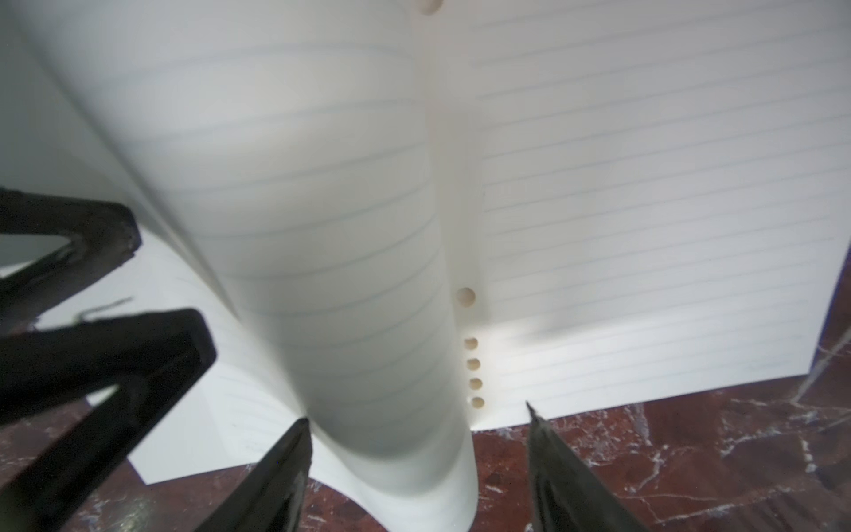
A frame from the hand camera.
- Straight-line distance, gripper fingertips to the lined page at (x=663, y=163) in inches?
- 4.5 inches
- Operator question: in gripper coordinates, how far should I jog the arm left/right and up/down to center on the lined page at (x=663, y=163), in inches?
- Right 3.1 inches, up 2.8 inches
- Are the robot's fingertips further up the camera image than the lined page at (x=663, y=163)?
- No
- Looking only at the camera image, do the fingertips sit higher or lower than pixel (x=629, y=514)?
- Higher
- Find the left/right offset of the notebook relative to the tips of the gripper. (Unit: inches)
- Right 0.6 inches
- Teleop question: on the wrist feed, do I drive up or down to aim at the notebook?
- Up
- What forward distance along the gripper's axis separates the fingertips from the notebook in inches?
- 1.4 inches
